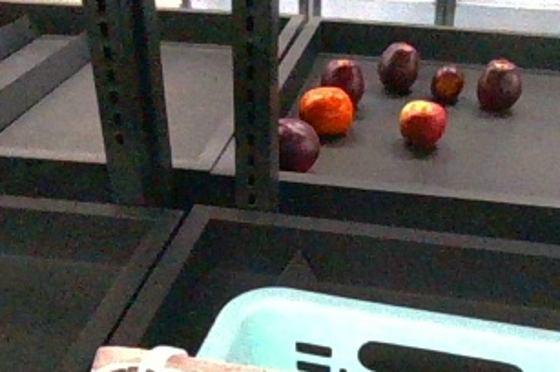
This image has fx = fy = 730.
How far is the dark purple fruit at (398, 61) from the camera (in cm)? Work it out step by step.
Physical size: about 10.0 cm
Edge pixels: (398, 42), (398, 93)
Size in pixels = 93 - 42 = 51 px
Depth = focal length * physical size / size in pixels = 730 * 10.0 / 51 = 143.1 cm
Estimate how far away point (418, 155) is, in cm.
116.6
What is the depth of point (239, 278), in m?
0.828
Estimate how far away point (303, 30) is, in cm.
148.5
